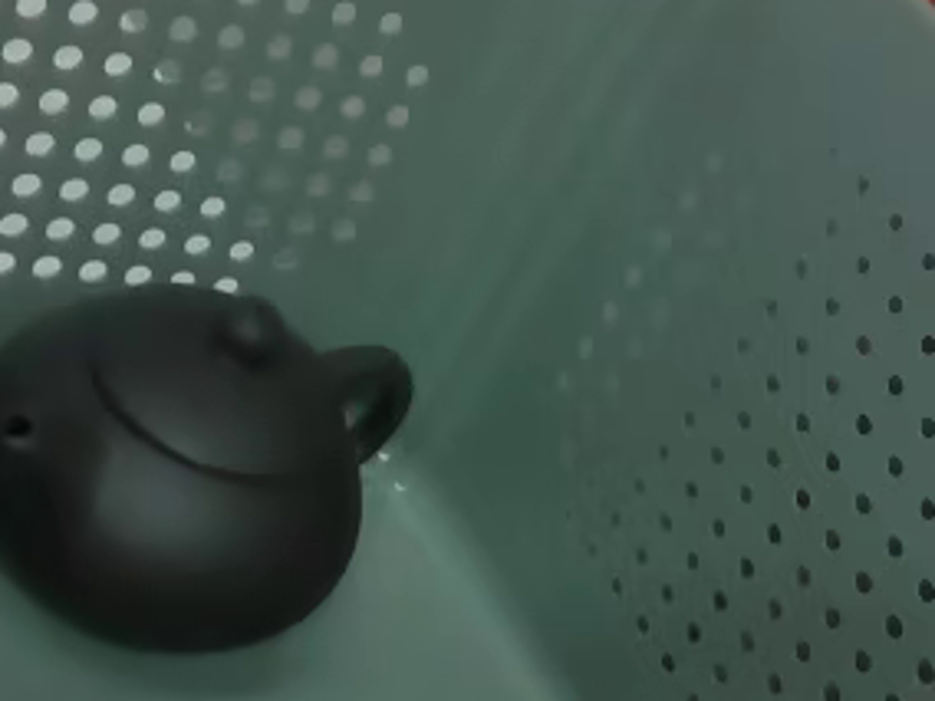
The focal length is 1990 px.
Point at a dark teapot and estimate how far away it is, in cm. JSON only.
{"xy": [176, 468], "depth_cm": 37.2}
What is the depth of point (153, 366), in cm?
38.1
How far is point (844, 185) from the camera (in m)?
0.367
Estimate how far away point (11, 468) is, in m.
0.371
